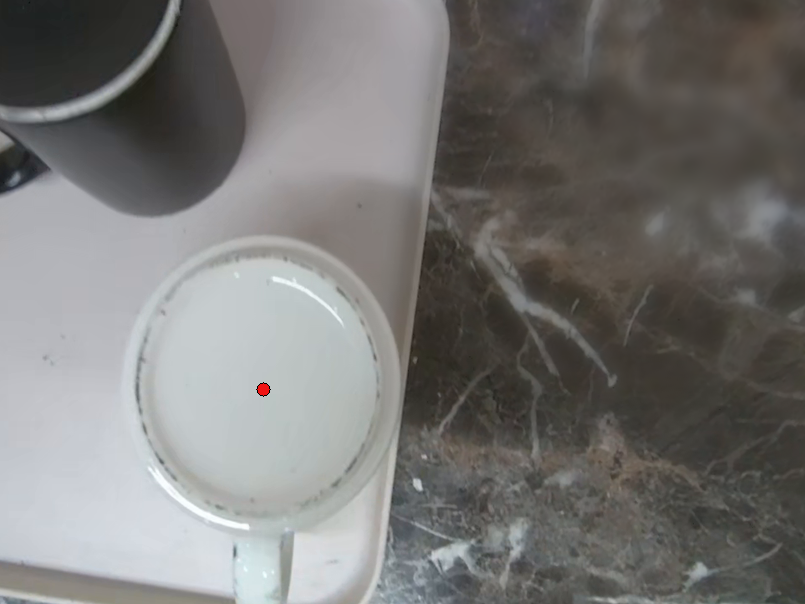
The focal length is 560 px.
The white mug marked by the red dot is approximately 7.7 cm in width.
